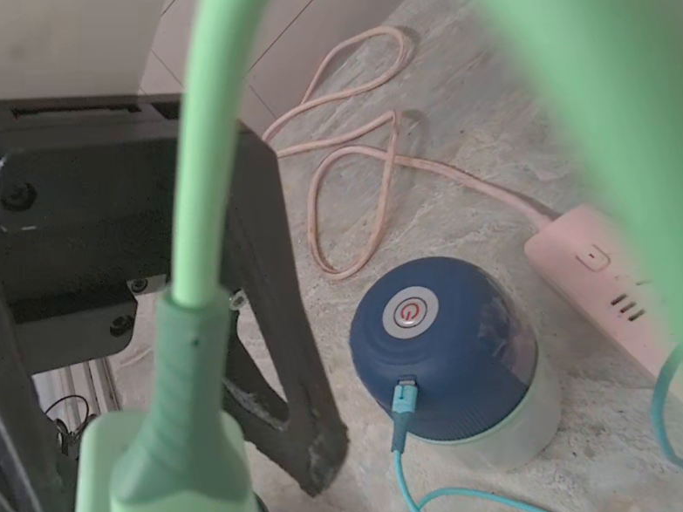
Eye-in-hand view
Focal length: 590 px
Question: At what distance from the camera does the dark blue meat grinder at x=444, y=351 appear?
A: 17 cm
B: 5 cm
C: 32 cm
D: 9 cm
Answer: C

Question: I want to know how far point x=101, y=188 is from the camera.
A: 26 cm
B: 14 cm
Answer: B

Question: For this image, determine the depth of point x=0, y=452.
A: 23 cm
B: 110 cm
C: 51 cm
D: 11 cm
Answer: D

Question: How far back from the lens is point x=327, y=172?
A: 41 cm
B: 63 cm
C: 96 cm
Answer: B

Question: So how far away from us is point x=89, y=125 in this picture?
A: 4 cm
B: 9 cm
C: 6 cm
D: 14 cm
Answer: D

